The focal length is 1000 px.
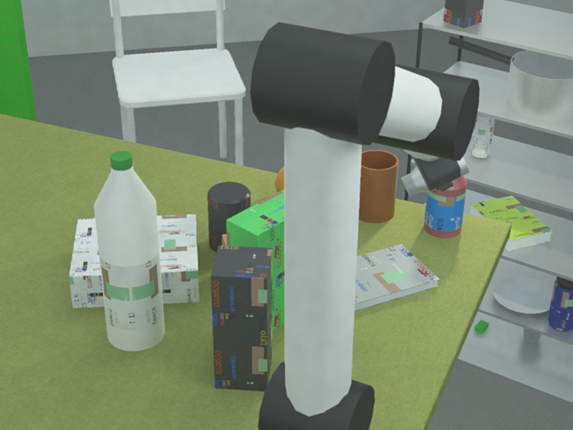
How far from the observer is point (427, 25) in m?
2.51

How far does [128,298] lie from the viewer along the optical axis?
145.5 centimetres

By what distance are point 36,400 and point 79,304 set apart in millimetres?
220

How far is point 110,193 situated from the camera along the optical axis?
1.39m

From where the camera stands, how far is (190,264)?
1.60 m

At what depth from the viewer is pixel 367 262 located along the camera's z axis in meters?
1.69

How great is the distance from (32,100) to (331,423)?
123.50 inches

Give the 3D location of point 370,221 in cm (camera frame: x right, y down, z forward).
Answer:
(15.4, 1.2, 182.6)

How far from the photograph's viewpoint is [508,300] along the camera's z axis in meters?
2.85

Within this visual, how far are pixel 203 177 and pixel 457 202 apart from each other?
1.687ft

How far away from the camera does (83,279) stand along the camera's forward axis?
61.79 inches

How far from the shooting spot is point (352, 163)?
97.7 centimetres

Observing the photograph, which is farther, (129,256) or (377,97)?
(129,256)

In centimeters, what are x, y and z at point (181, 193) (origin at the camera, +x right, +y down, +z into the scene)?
(-20.1, -4.1, 191.1)

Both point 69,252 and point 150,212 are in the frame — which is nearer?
point 150,212

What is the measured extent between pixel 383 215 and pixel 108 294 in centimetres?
57.7

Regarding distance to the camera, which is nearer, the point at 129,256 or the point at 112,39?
the point at 129,256
